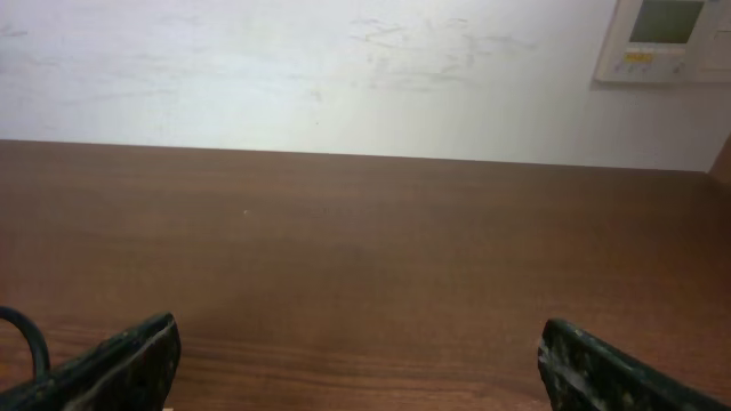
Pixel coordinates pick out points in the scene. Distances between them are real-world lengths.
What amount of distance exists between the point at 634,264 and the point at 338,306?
12.73 inches

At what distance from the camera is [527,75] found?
554mm

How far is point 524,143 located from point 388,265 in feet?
1.197

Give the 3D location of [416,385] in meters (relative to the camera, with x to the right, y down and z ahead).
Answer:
(0.039, 0.132, 0.268)

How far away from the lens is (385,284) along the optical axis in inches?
14.07

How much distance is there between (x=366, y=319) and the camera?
0.319 metres

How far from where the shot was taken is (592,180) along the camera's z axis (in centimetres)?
57.5

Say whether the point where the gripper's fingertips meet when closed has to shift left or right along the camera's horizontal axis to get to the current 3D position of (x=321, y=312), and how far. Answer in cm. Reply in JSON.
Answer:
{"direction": "left", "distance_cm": 3.6}

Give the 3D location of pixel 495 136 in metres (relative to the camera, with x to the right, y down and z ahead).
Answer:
(0.215, -0.109, 0.602)

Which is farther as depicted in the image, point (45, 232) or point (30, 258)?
point (45, 232)

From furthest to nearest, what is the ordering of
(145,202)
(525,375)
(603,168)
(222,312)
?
(603,168)
(145,202)
(222,312)
(525,375)

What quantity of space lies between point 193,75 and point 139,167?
0.163 metres

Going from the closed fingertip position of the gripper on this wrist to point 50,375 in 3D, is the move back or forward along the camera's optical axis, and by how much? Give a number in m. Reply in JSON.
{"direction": "back", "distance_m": 0.032}

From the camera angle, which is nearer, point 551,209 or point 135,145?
point 551,209

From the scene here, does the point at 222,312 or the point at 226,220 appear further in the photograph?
the point at 226,220

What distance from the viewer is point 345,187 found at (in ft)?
1.723

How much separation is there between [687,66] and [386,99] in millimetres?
432

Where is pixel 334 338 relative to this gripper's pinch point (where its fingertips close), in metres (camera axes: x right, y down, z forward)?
(-0.023, 0.075, 0.207)

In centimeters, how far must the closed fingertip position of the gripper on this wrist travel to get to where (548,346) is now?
4.7

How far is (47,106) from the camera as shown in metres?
0.606

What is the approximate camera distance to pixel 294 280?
359 mm

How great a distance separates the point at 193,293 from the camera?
0.338m

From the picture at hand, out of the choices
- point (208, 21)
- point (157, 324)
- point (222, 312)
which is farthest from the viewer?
point (208, 21)

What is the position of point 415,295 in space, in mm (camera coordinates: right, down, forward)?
(49, 85, 346)

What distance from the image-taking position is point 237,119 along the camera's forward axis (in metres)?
0.605

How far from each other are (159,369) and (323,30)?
1.749 feet

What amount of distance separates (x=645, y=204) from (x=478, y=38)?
33.2 cm
